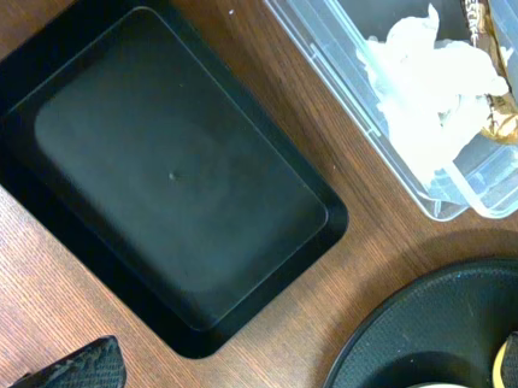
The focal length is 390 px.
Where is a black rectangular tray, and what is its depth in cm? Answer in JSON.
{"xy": [111, 122], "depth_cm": 33.3}
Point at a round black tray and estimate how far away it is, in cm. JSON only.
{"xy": [429, 339], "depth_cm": 39.8}
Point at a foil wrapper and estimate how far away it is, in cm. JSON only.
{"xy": [501, 130], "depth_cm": 36.7}
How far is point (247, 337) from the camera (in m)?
0.37
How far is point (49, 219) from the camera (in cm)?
31.4
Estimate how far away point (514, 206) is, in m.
0.30
